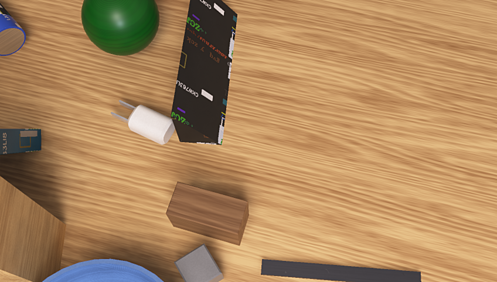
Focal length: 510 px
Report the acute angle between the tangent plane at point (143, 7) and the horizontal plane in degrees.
50

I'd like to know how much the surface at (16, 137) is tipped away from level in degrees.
90

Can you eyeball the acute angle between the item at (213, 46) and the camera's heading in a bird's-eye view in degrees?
8

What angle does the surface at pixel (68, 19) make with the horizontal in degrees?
0

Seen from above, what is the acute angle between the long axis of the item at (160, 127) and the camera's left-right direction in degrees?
27

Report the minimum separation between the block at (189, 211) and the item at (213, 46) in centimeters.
4.8

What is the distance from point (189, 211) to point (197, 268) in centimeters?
4.1

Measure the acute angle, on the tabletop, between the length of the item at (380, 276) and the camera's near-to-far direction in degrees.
83

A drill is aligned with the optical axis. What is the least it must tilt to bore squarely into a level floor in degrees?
24

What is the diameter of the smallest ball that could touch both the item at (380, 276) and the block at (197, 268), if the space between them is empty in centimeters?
2.8

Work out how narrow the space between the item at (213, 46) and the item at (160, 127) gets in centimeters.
0.5

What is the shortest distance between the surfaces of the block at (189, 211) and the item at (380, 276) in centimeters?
2.0

